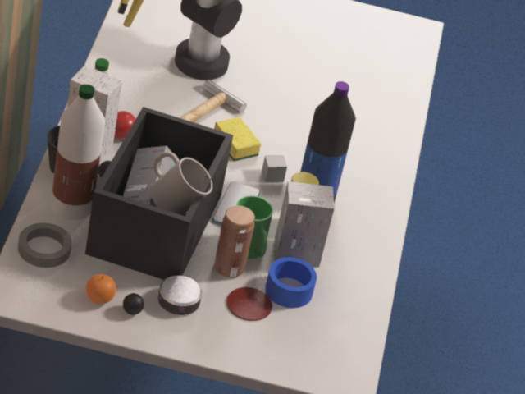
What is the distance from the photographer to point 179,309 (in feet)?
11.714

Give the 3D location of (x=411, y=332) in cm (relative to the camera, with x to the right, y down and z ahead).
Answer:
(39.1, 35.4, 475.9)

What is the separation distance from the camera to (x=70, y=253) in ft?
11.994

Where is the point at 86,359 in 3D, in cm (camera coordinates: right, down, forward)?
(-43.6, 40.2, 449.4)

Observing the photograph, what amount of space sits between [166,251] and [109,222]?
126 mm

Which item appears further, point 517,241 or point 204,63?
point 517,241

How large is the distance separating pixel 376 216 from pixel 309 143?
241 mm

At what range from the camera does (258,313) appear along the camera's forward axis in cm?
362.2

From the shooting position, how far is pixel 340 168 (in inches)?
150.70

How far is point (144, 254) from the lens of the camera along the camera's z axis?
3.626 m

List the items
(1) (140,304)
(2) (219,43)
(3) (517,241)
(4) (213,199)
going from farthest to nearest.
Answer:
(3) (517,241) → (2) (219,43) → (4) (213,199) → (1) (140,304)

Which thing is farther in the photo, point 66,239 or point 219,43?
point 219,43

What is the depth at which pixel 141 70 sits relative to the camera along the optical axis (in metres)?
4.162

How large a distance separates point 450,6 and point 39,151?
1.604 metres

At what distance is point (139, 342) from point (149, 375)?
0.989 m

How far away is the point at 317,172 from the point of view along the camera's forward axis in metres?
3.820

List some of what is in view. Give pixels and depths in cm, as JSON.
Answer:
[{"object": "bottle", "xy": [330, 138], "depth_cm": 375.7}]

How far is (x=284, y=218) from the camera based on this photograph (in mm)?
3681
